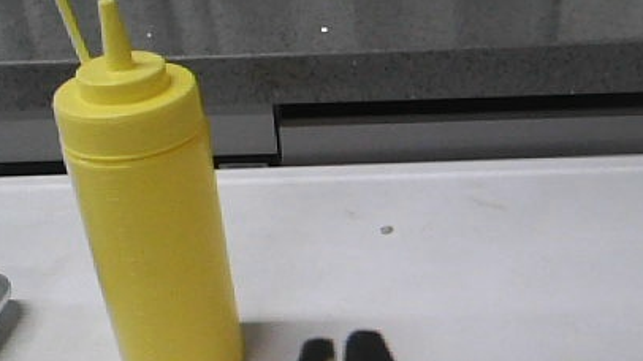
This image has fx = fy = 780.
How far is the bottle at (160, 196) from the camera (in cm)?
33.8
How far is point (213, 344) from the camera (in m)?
0.39
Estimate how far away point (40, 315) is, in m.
0.47
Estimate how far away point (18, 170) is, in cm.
62.7
